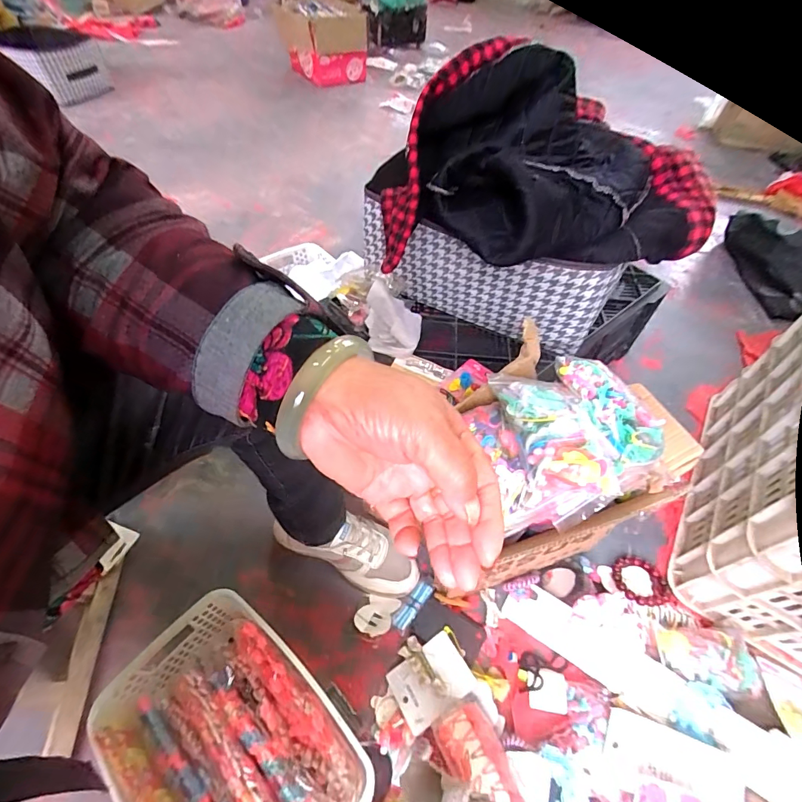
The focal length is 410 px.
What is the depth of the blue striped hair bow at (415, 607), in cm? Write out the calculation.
Endpoints: (429, 583), (395, 628)
True size ~ 8.5 cm
Size in the image = sqrt((429 - 395)**2 + (628 - 583)**2) = 56 px
Distance from the camera = focal length * true size / size in the image = 410 * 8.5 / 56 = 62.2 cm
